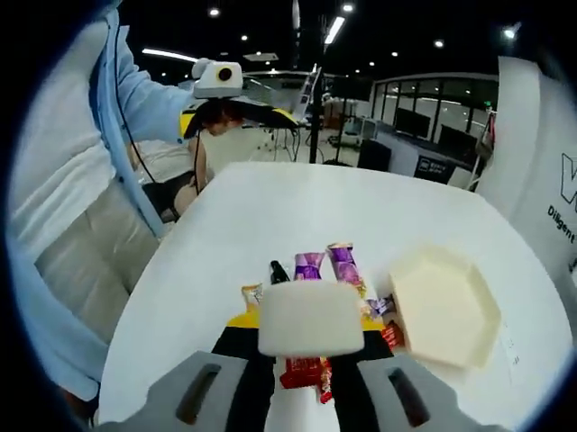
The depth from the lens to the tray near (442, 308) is 197 mm.
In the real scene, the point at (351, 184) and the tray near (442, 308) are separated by 405 mm, point to point.
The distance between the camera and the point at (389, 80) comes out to 3879 mm.
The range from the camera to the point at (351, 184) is 521 mm.
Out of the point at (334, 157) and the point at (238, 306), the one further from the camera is the point at (334, 157).
